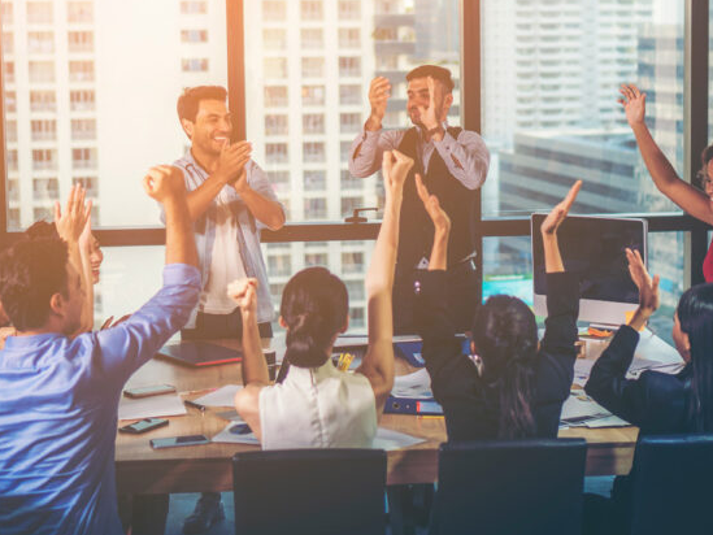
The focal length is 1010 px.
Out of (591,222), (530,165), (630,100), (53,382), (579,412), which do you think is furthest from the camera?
(530,165)

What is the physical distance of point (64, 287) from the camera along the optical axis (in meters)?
2.28

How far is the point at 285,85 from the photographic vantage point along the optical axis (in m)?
5.35

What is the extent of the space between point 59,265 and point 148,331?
0.25 m

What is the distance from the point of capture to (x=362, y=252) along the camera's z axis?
5.46 m

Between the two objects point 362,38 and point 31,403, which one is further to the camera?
point 362,38

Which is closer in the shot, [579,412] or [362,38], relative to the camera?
[579,412]

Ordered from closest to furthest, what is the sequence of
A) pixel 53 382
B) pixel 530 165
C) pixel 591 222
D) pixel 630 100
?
pixel 53 382 → pixel 591 222 → pixel 630 100 → pixel 530 165

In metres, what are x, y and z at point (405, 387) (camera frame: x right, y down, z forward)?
(0.15, 0.38, 3.15)

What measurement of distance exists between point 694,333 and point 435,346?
2.15ft

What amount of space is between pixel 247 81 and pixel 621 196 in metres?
2.14

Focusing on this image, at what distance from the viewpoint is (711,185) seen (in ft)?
12.7

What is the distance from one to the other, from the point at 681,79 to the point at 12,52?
3568 mm

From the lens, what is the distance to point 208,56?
17.4ft

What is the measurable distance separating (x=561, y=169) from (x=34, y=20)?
290cm

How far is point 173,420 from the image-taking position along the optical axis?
289 cm

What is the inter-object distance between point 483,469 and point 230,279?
2.22m

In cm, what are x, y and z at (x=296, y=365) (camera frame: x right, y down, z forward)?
(-14, 23, 238)

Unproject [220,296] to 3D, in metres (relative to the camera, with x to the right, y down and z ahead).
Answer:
(-0.56, 0.12, 4.17)

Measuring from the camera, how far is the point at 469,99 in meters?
5.32

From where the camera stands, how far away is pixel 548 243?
282cm

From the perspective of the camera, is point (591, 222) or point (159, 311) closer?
point (159, 311)

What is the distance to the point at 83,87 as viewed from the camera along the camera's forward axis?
5.29m
